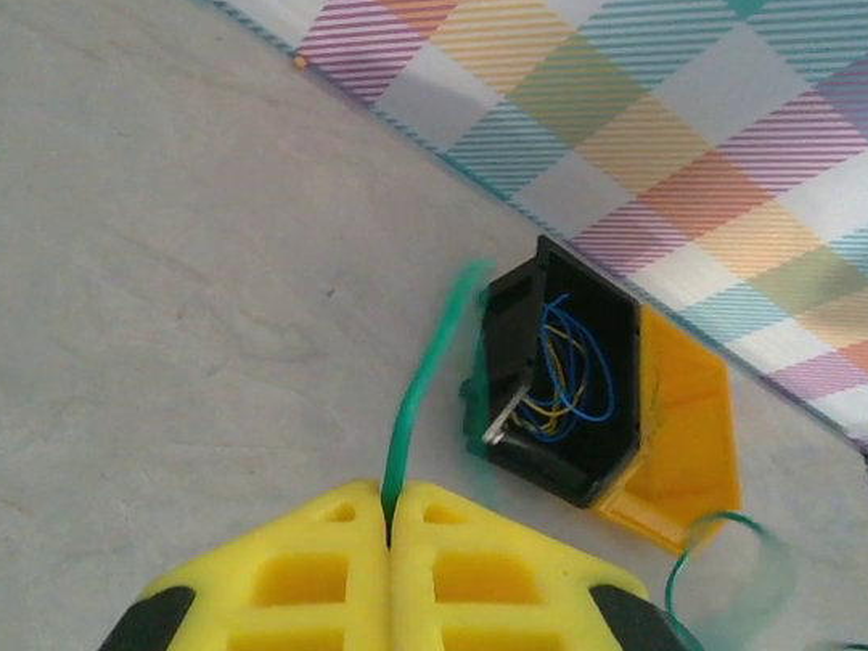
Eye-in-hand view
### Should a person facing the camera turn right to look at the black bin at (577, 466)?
no

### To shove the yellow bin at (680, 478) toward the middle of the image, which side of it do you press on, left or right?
right

